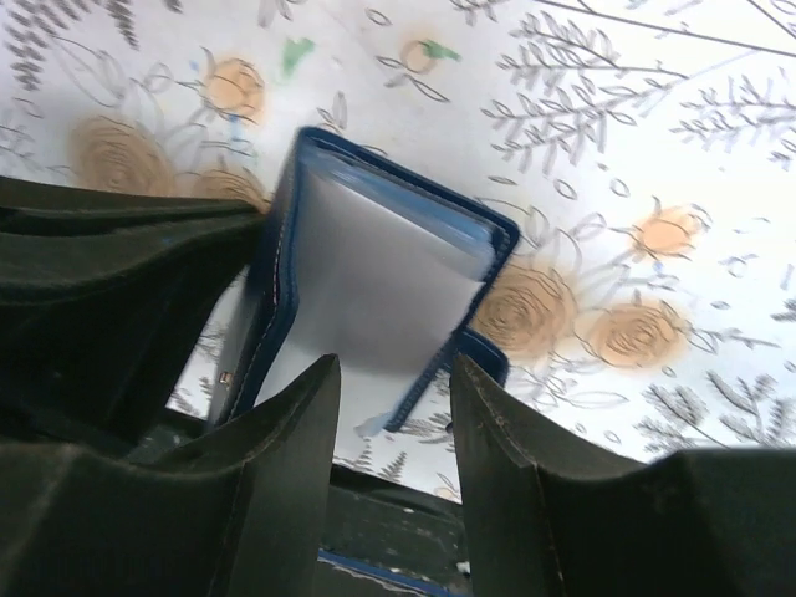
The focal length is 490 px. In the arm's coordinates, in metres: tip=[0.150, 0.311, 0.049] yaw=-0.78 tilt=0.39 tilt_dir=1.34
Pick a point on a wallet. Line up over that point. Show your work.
Wallet: at (374, 268)
Spot straight below the gripper: (406, 333)
Gap right in the picture ≈ -0.010 m
Gap up in the picture ≈ 0.024 m
Picture right, in the arm's axes = (cos(yaw), sin(yaw)) = (cos(-0.78), sin(-0.78)) = (0.711, -0.703)
Picture up, in the arm's axes = (-sin(yaw), cos(yaw)) = (0.703, 0.711)
Move = gap right × picture right + gap up × picture up = -0.010 × (0.711, -0.703) + 0.024 × (0.703, 0.711) = (0.010, 0.024) m
Target = tip + move = (0.150, 0.311) + (0.010, 0.024) = (0.160, 0.335) m
Length of the move = √(0.010² + 0.024²) = 0.026 m
Lined up before the move (within 0.02 m)? 0.026 ≥ 0.02, so no
